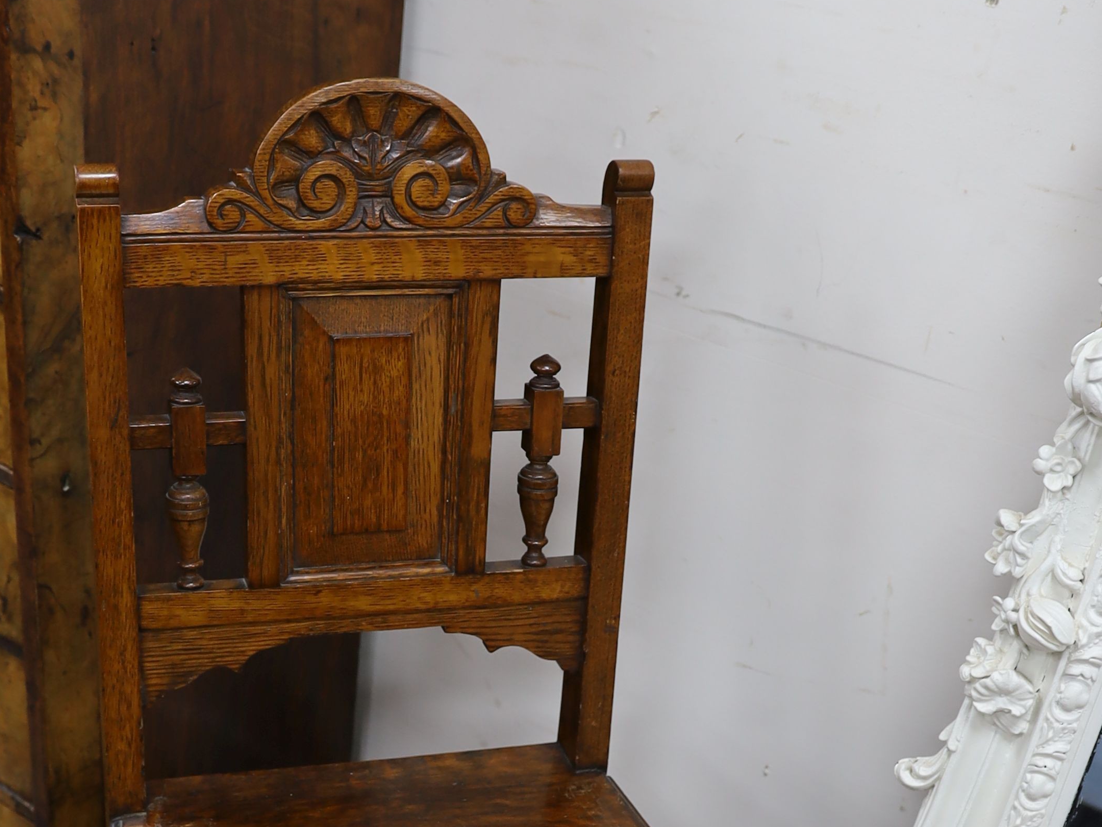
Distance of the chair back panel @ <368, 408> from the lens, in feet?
5.3 feet

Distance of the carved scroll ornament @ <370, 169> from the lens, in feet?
5.0 feet

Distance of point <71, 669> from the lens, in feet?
6.0 feet

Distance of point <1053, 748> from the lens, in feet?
5.1 feet

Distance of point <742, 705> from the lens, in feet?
6.2 feet

